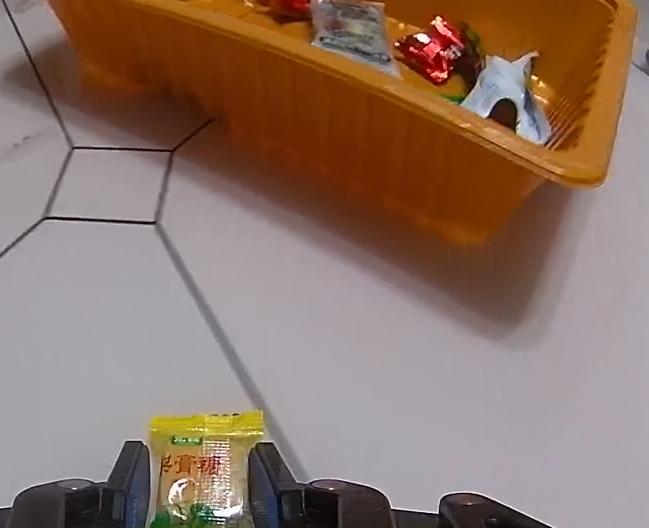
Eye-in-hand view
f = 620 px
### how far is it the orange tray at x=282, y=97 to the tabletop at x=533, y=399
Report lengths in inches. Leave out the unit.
5.6

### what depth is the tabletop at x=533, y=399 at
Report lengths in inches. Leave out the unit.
8.0

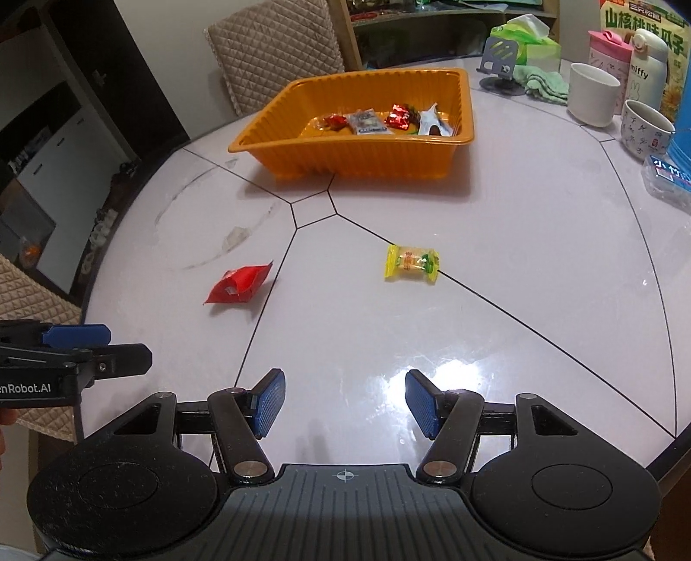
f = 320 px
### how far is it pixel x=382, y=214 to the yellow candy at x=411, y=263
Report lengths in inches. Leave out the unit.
3.2

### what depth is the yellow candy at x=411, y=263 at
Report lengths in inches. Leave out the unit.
10.3

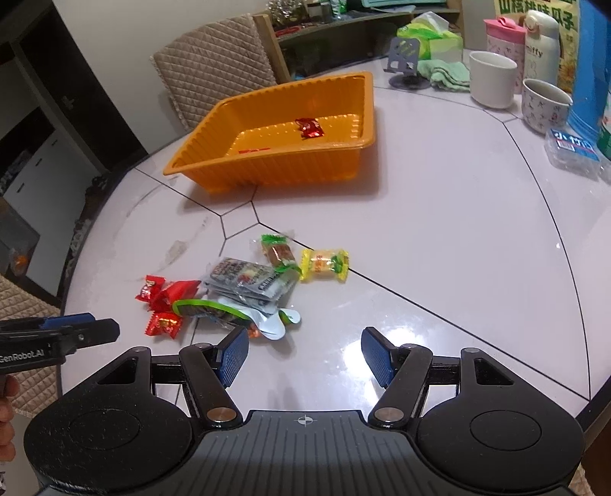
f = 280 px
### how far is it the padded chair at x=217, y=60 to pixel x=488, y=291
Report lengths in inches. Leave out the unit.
46.3

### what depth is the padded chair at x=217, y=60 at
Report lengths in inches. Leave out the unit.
34.6

